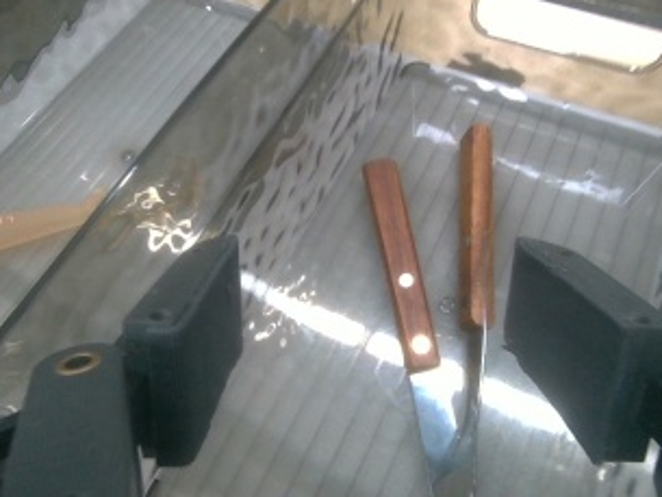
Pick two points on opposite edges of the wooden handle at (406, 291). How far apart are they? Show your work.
Real size ~ 9.4 cm
Opposite edges: (378, 162), (424, 369)
Size in the image = sqrt((424 - 378)**2 + (369 - 162)**2) = 212 px
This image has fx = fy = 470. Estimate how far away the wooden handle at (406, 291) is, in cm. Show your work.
Distance = focal length * real size / size in the image = 470 * 9.4 / 212 = 20.8 cm
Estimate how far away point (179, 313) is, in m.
0.071
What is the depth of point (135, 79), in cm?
28.5
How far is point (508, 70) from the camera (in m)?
0.243
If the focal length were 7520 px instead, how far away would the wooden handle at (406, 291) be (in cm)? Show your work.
Distance = focal length * real size / size in the image = 7520 * 9.4 / 212 = 333.4 cm
